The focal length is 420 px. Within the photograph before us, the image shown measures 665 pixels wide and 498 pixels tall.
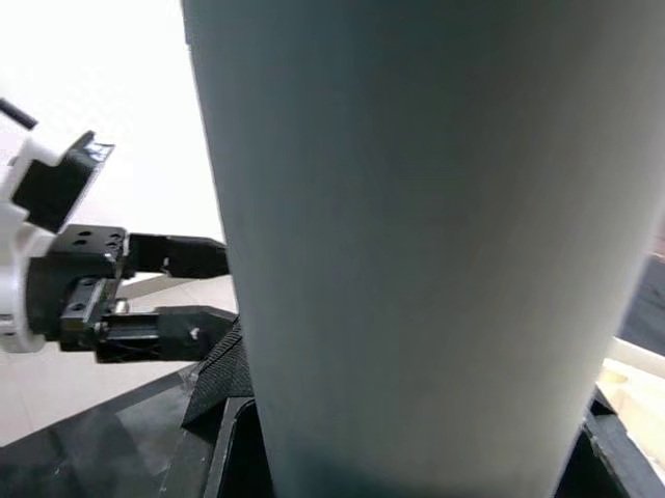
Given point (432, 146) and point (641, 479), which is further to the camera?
point (641, 479)

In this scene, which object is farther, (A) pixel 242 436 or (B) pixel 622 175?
(A) pixel 242 436

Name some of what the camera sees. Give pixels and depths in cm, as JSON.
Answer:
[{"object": "leg", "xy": [417, 239], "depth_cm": 3.9}]

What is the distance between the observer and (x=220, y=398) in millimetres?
67

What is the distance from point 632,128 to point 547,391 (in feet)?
0.100

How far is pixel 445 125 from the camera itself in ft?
0.117

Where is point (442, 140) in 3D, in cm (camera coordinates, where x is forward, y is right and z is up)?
(3.6, 0.9, 0.9)

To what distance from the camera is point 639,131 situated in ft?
0.121

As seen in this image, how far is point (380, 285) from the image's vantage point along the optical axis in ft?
0.136

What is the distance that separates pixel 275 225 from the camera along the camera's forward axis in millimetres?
43

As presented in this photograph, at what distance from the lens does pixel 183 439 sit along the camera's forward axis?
0.063m

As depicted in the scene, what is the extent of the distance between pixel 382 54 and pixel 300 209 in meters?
0.016

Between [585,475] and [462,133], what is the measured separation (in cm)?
5.6

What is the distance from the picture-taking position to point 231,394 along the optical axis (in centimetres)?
6.7

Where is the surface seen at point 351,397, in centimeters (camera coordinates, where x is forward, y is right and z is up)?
(5.1, 0.2, -1.9)

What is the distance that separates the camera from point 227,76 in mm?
40

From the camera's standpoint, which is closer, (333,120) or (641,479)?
(333,120)

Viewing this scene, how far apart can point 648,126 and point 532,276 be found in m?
0.016
